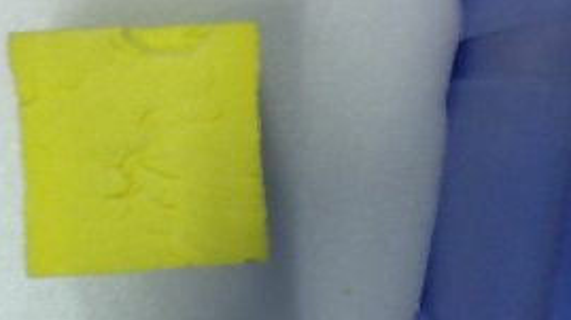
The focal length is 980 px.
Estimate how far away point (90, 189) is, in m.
0.243
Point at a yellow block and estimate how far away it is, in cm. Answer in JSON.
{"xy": [143, 179], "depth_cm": 24.3}
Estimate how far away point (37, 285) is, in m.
0.309
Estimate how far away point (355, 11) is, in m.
0.294
